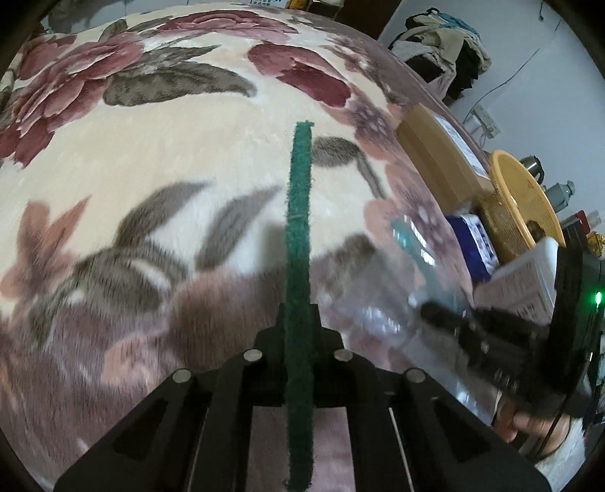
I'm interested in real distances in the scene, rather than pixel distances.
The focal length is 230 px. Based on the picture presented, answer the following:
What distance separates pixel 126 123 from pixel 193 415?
33.1cm

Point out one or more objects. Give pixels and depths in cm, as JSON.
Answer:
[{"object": "blanket", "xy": [151, 159], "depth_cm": 18.8}]

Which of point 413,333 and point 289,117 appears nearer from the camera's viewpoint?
point 413,333

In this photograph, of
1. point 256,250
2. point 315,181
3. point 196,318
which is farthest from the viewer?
point 315,181

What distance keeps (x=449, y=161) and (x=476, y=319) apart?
0.227m

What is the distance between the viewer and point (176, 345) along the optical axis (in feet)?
0.481

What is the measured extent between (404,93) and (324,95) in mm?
272

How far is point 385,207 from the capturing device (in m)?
0.246

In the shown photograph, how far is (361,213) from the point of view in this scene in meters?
0.234

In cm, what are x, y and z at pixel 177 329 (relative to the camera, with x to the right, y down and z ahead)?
(-9.3, 5.7, 15.1)

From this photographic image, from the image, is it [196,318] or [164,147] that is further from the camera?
[164,147]

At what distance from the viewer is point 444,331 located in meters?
0.144

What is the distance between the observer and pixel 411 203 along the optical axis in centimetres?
25.9

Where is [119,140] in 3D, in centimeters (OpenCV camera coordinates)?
(-22.1, -13.6, 19.2)

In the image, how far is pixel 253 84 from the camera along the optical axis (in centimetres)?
26.0

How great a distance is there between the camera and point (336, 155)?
10.02 inches

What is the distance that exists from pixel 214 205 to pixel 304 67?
33.0 centimetres

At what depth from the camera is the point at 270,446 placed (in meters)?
0.128
